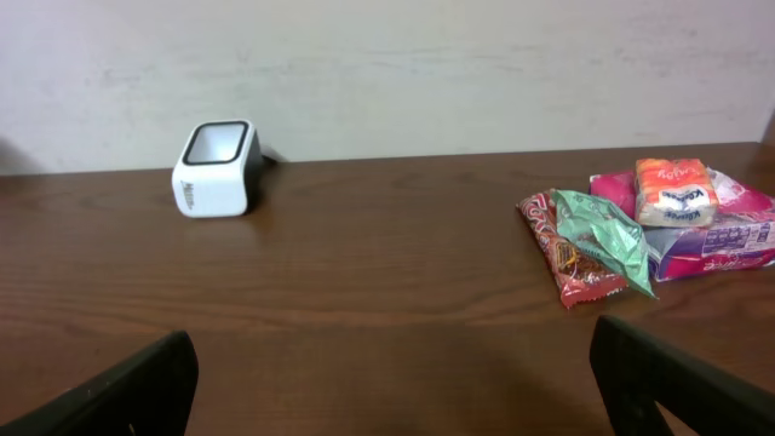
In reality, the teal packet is 49 millimeters wide.
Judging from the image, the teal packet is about 107 millimeters long.
